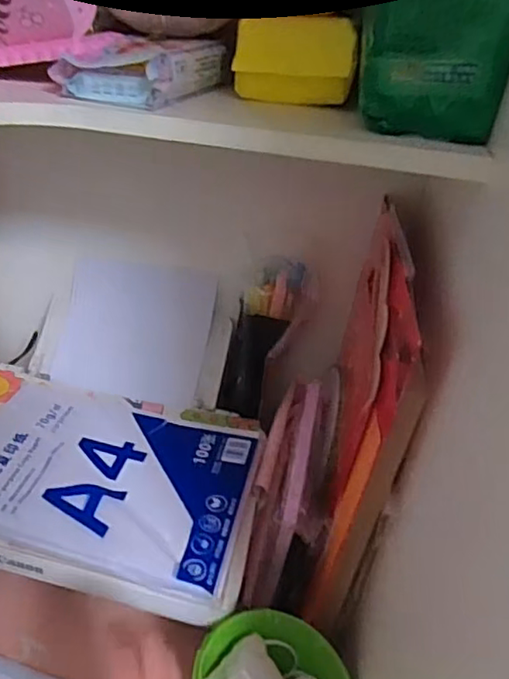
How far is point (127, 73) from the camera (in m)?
0.508
